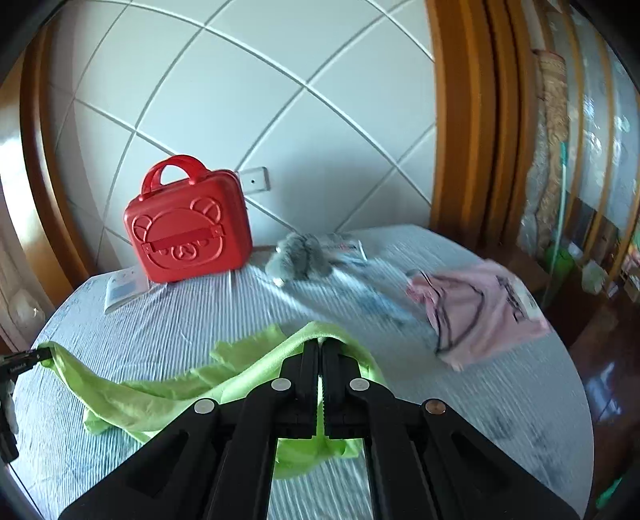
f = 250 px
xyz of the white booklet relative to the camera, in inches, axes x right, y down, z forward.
(-21.7, 1.4, 22.3)
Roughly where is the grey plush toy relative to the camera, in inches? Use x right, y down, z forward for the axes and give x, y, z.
(-1.6, -0.9, 20.2)
